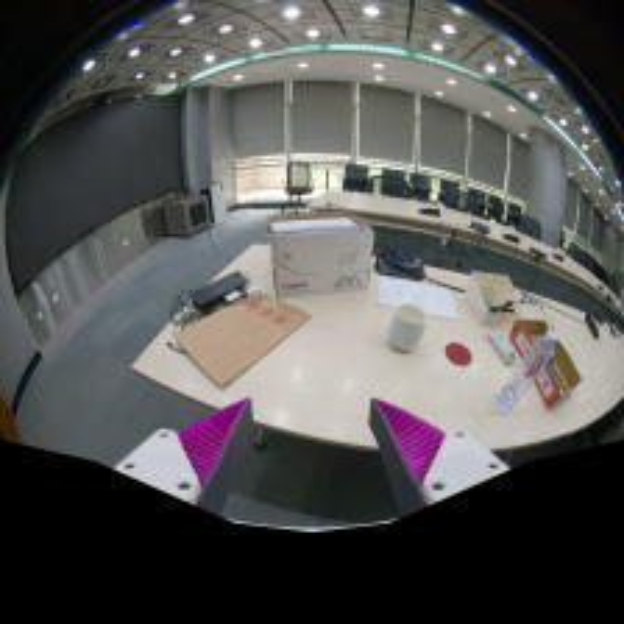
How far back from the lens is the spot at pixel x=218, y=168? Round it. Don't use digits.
Three hundred ninety-one centimetres.

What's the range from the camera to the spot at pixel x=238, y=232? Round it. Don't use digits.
Three hundred sixty-one centimetres.

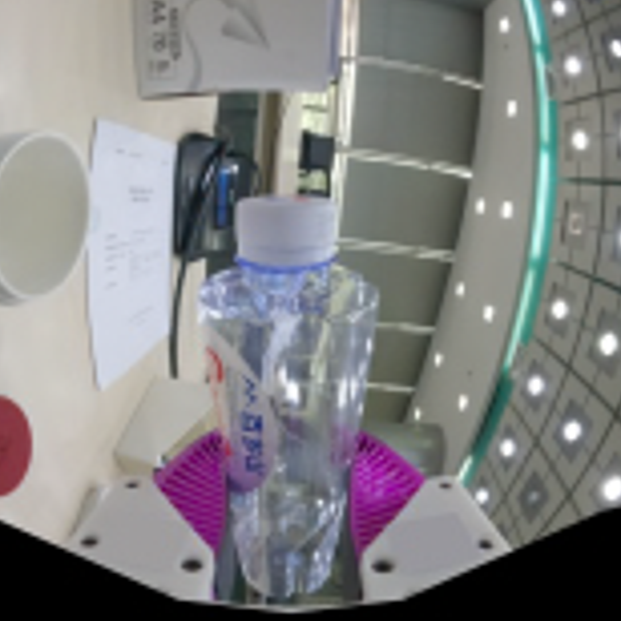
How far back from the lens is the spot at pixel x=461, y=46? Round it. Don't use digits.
Three hundred sixty-five centimetres.

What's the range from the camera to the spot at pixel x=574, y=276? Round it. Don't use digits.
Two hundred twenty-six centimetres.

